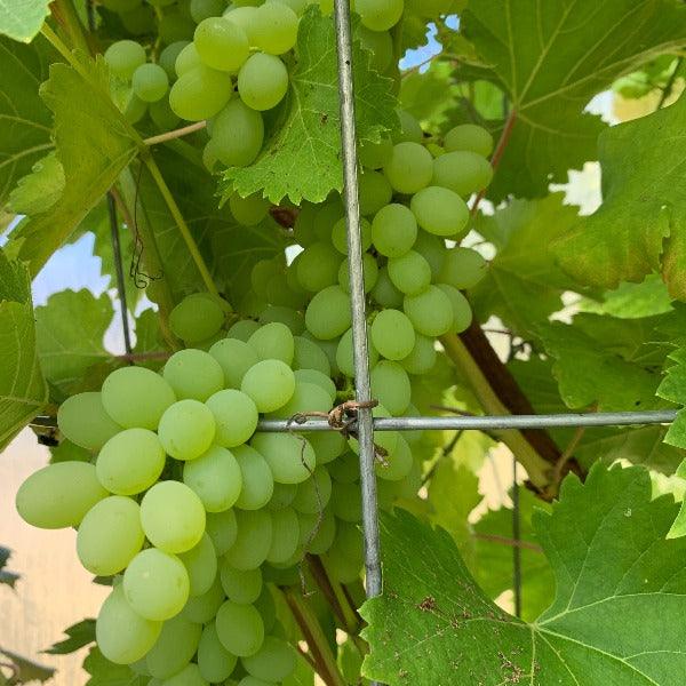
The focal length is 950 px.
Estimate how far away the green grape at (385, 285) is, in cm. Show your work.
Edges: (379, 270), (401, 306)
Actual span ≈ 2.5 cm
Span in pixels = sqrt((401 - 379)^2 + (306 - 270)^2) = 42 px
Depth = focal length * actual span / span in pixels = 950 * 2.5 / 42 = 56.5 cm
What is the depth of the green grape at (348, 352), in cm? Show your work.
Edges: (350, 328), (350, 378)
Actual span ≈ 2.7 cm
Span in pixels = 378 - 328 = 50 px
Depth = focal length * actual span / span in pixels = 950 * 2.7 / 50 = 51.3 cm
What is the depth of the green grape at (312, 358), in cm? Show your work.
Edges: (295, 336), (330, 375)
Actual span ≈ 2.9 cm
Span in pixels = sqrt((330 - 295)^2 + (375 - 336)^2) = 52 px
Depth = focal length * actual span / span in pixels = 950 * 2.9 / 52 = 53.0 cm
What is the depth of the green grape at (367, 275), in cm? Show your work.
Edges: (338, 272), (378, 272)
Actual span ≈ 2.3 cm
Span in pixels = 378 - 338 = 40 px
Depth = focal length * actual span / span in pixels = 950 * 2.3 / 40 = 54.6 cm
